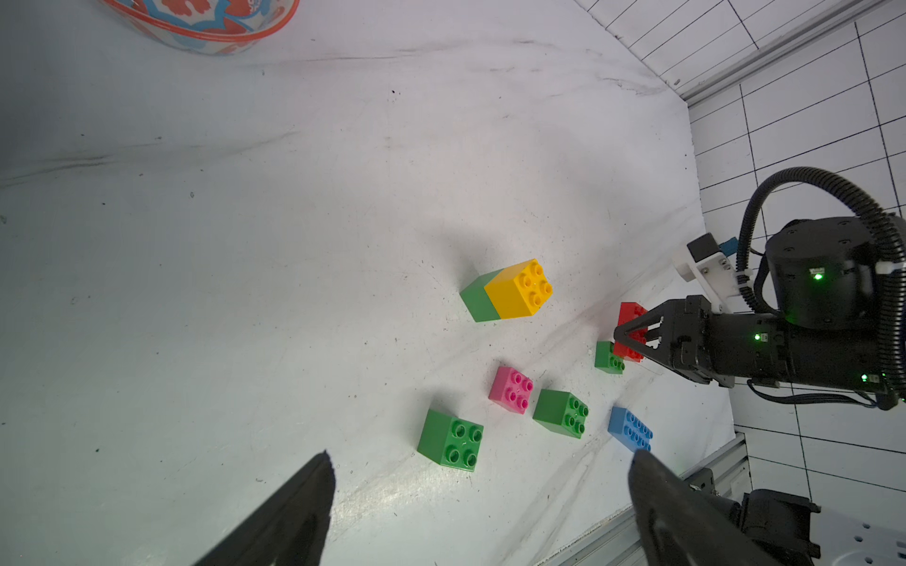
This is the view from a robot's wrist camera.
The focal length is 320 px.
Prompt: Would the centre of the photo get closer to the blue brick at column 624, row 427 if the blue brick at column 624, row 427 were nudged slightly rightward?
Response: no

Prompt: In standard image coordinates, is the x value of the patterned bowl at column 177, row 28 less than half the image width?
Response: yes

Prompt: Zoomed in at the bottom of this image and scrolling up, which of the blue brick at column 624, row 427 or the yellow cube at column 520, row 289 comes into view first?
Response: the blue brick

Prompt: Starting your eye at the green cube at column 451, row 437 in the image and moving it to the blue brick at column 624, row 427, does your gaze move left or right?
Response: right

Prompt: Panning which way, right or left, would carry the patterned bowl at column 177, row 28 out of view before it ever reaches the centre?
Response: right

